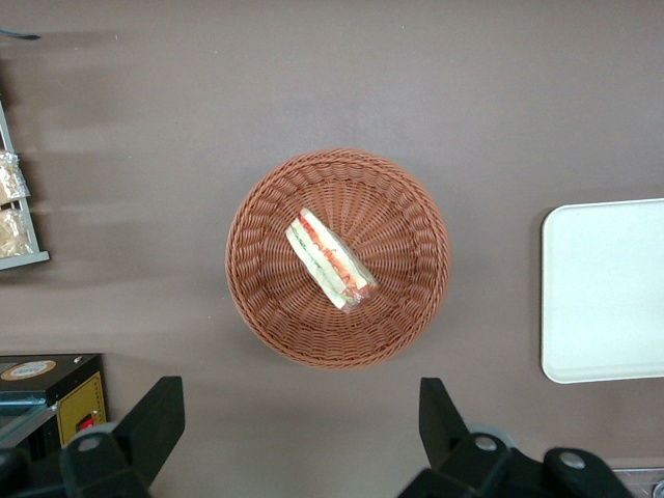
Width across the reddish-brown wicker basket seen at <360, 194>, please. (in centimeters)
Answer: 29 cm
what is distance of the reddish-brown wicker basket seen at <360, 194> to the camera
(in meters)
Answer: 0.55 m
